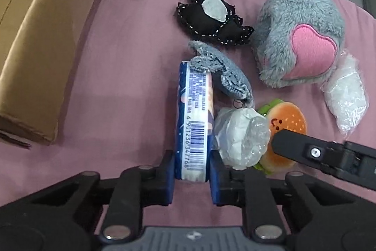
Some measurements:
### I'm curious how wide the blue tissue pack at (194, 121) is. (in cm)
1.9 cm

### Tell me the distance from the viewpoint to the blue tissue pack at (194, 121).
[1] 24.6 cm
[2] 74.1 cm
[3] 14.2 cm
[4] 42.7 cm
[3] 14.2 cm

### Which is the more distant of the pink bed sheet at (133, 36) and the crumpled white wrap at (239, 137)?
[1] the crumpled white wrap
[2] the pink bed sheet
[2] the pink bed sheet

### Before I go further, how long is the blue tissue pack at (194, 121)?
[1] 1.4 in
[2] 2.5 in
[2] 2.5 in

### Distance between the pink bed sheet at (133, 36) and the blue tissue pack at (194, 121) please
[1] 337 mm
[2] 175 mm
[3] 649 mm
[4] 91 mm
[4] 91 mm

